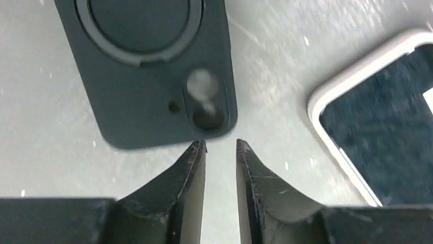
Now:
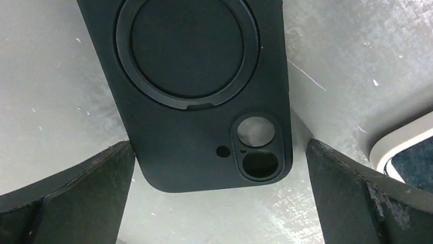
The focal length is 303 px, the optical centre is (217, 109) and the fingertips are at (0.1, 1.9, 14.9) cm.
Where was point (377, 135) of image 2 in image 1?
[312, 88]
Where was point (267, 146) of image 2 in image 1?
[213, 100]
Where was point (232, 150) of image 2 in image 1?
[182, 105]
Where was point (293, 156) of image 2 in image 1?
[238, 111]
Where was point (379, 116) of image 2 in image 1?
[312, 71]
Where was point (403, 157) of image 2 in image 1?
[333, 107]
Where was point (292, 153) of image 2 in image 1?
[237, 108]
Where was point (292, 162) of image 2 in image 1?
[237, 116]
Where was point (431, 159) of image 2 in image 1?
[356, 107]
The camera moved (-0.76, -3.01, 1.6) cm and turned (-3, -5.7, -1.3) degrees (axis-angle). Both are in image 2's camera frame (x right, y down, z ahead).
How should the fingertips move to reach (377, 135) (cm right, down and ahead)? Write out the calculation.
Same point in image 1: (312, 88)
Lens distortion: small
Corrected for the turn = (312, 88) rotated by (3, 5.7, 1.3) degrees = (348, 73)
Parallax in y = 73 − 135 = -62 px
Pixels from centre = 73 − 109 = -36 px
Depth = (focal length × move down − pixels from centre × move ahead) ÷ parallax = (303 × (-3.01) − (-36) × 1.6) ÷ (-62) = (-912.03 − (-57.6)) ÷ (-62) = -854.43 ÷ (-62) = 13.8 cm
Right of the camera = (x − centre x) × depth ÷ focal length = (377 − 217) × 13.8 ÷ 303 = 7.3 cm
Down from the camera = (y − centre y) × depth ÷ focal length = (135 − 109) × 13.8 ÷ 303 = 1.2 cm
From the fingertips = (right, down, depth) − fingertips = (7.3, 1.2, 13.8) − (0.1, 1.9, 14.9) = (7.2, -0.7, -1.1) cm
Would closing now pinch that exact spot? no
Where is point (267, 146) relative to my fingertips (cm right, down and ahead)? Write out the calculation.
Same point in image 1: (213, 100)
Lens distortion: small
Corrected for the turn = (213, 100) rotated by (3, 5.7, 1.3) degrees = (244, 84)
Parallax in y = 84 − 146 = -62 px
Pixels from centre = 84 − 109 = -25 px
Depth = (focal length × move down − pixels from centre × move ahead) ÷ parallax = (303 × (-3.01) − (-25) × 1.6) ÷ (-62) = (-912.03 − (-40)) ÷ (-62) = -872.03 ÷ (-62) = 14.1 cm
Right of the camera = (x − centre x) × depth ÷ focal length = (267 − 217) × 14.1 ÷ 303 = 2.3 cm
Down from the camera = (y − centre y) × depth ÷ focal length = (146 − 109) × 14.1 ÷ 303 = 1.7 cm
From the fingertips = (right, down, depth) − fingertips = (2.3, 1.7, 14.1) − (0.1, 1.9, 14.9) = (2.2, -0.2, -0.8) cm
Would closing now pinch that exact spot? maybe
